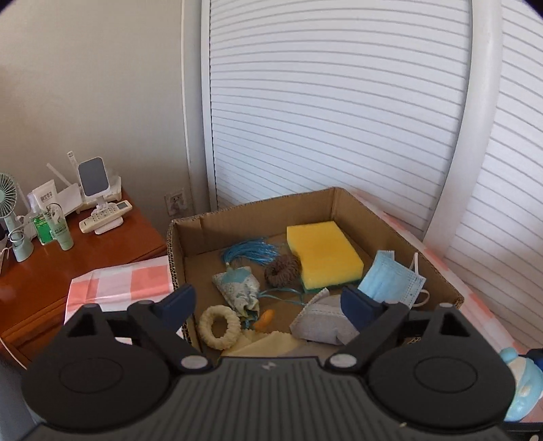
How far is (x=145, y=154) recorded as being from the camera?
731mm

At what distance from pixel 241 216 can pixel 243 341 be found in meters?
0.162

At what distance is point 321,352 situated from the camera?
0.678ft

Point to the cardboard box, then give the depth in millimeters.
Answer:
(435,274), 219 millimeters

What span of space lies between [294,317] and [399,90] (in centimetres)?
38.9

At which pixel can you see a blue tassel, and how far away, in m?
[251, 253], 0.330 m

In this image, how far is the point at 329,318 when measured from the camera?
216 mm

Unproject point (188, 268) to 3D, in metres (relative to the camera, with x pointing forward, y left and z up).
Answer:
(0.308, 0.101, -0.053)

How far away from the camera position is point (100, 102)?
0.541 m

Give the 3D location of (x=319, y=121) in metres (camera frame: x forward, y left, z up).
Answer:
(0.493, -0.106, 0.221)

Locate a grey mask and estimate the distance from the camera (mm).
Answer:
(322, 321), 218 mm

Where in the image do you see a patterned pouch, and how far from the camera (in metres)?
(238,288), 0.251 metres

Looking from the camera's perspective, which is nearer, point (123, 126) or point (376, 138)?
point (376, 138)

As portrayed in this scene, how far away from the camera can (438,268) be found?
1.055 feet

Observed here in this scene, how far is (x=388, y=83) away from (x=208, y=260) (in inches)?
16.00

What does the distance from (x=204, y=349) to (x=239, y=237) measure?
166mm

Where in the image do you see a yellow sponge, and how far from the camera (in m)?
(322, 254), 0.286 m

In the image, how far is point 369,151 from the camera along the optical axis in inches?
17.38

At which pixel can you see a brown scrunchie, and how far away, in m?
[282, 270], 0.273 m

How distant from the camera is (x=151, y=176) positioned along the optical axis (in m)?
0.782

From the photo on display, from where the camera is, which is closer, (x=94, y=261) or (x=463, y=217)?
(x=463, y=217)

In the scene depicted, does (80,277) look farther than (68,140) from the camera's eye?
No

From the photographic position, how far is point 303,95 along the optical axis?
0.490 meters
